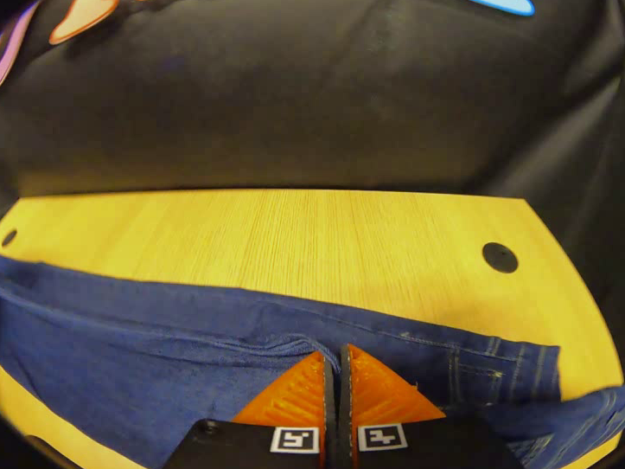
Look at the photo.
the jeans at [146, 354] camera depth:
20.3 cm
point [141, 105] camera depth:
26.6 cm
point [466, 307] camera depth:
26.2 cm
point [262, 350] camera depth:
20.6 cm
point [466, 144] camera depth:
33.9 cm
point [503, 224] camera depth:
35.9 cm
